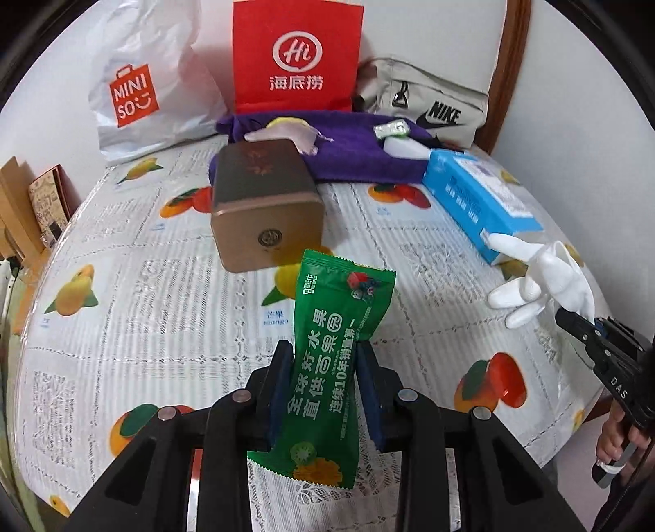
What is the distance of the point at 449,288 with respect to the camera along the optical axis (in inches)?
8.24

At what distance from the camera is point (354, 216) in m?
0.255

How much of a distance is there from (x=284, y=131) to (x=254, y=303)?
0.247m

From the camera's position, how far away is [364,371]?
9.5cm

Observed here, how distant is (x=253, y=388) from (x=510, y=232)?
10.05 inches

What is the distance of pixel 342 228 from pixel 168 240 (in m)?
0.174

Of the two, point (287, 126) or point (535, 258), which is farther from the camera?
point (287, 126)

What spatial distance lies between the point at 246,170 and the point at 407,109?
0.419 m

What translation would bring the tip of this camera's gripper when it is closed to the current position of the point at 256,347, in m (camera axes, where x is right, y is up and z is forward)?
(-0.045, -0.007, 0.031)

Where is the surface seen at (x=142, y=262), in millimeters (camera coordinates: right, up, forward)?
(-171, 21, 192)

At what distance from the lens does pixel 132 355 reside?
14.2 centimetres

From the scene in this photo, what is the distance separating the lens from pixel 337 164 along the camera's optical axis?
26.8cm

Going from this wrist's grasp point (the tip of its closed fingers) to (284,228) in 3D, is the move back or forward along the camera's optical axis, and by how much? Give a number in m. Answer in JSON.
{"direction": "forward", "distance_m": 0.046}

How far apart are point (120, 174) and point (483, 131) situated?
95.9cm

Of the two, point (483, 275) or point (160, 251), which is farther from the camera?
point (483, 275)

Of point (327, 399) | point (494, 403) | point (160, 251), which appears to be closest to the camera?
point (327, 399)

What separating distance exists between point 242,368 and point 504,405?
201mm

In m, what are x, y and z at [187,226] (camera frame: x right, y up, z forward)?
(-0.139, 0.059, 0.225)

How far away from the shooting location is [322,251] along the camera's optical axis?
0.726 ft

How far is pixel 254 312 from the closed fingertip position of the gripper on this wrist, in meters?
0.069

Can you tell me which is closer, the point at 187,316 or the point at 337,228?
the point at 187,316

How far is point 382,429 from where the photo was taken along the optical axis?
0.064 metres

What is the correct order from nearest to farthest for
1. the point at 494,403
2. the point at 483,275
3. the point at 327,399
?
the point at 327,399
the point at 494,403
the point at 483,275

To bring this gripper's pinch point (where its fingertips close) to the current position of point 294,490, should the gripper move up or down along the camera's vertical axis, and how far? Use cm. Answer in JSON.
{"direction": "down", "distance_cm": 8.5}

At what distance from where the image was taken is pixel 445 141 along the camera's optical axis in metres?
0.469

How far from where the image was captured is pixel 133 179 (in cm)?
28.0

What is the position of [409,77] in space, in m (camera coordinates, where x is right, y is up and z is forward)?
(0.175, 0.422, 0.359)
